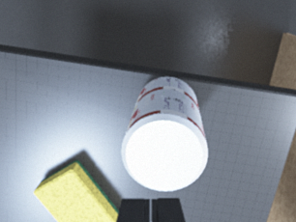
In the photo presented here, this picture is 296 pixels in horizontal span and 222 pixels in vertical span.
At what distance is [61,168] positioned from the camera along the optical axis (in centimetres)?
39.5

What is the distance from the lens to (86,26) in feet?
4.12

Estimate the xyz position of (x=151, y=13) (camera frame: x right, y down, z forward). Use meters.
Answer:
(0.013, -0.372, 1.221)

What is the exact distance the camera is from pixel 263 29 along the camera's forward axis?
120.8cm

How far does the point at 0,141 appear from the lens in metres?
0.39

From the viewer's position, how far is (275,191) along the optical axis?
15.10 inches

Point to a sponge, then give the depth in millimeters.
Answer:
(78, 203), 379 millimeters

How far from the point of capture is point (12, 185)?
40.9cm

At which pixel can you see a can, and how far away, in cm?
(165, 136), 23.7 cm

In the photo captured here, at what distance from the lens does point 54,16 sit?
1.25m

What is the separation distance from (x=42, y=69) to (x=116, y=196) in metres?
0.18

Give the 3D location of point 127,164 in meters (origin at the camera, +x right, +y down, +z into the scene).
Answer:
(-0.016, 0.041, 0.248)

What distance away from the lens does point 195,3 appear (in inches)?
47.06
